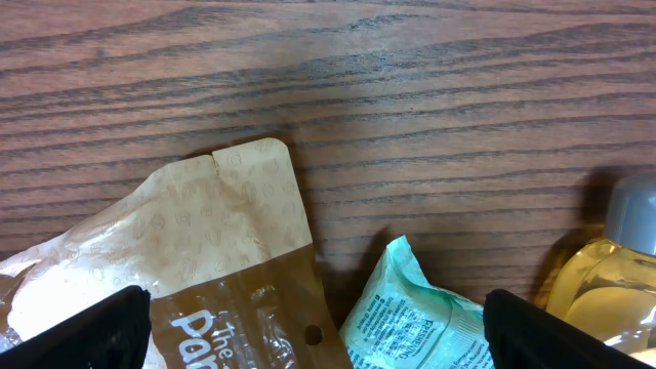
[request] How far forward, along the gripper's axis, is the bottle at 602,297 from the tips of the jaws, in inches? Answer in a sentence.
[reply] Ignoring sideways offset, the bottle at 602,297 is ahead of the fingertips along the tool axis by 0.9 inches.
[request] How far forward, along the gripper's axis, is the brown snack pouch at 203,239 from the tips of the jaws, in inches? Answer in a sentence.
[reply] Ignoring sideways offset, the brown snack pouch at 203,239 is ahead of the fingertips along the tool axis by 1.1 inches.
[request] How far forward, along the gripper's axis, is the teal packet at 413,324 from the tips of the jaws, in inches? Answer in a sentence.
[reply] Ignoring sideways offset, the teal packet at 413,324 is ahead of the fingertips along the tool axis by 0.7 inches.
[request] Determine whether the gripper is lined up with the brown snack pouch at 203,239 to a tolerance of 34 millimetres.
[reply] no
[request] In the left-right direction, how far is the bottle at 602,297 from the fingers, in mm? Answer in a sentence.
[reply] Taken left-right from the claw, the bottle at 602,297 is located 104 millimetres right.
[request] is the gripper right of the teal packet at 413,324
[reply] no
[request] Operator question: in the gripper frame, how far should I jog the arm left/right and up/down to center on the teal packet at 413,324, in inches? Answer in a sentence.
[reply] In the gripper's own frame, pointing the fingers straight at the teal packet at 413,324 calls for a shift of 1.3 inches right and 1.0 inches down.
